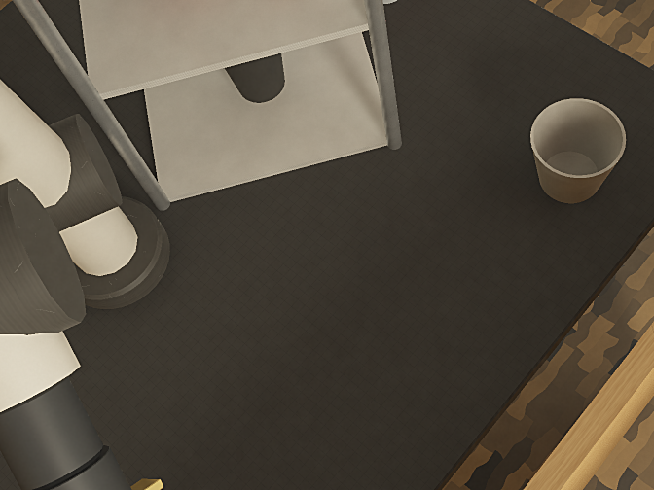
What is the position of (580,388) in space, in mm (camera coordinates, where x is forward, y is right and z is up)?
(1750, 511, -289)

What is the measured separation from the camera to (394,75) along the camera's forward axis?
100.6 cm

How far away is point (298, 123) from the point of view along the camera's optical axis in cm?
98.6

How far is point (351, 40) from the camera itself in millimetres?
1025

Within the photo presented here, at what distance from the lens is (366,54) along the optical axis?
1013mm

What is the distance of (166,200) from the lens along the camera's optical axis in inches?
38.01

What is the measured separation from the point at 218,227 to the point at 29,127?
1.018ft

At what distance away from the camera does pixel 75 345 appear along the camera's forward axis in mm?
920

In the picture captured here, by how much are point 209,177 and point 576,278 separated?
407mm

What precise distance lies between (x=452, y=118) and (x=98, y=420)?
491 mm

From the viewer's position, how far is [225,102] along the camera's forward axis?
1013 mm

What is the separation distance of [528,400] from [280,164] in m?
0.997

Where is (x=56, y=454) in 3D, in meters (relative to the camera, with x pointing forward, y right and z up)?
(0.501, -0.152, -0.118)

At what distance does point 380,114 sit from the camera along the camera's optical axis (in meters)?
0.976

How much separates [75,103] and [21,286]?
24.70 inches

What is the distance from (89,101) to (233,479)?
373mm

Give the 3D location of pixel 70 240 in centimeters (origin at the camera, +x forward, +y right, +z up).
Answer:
(83.6, -24.1, 0.4)

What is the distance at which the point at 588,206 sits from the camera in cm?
90.1
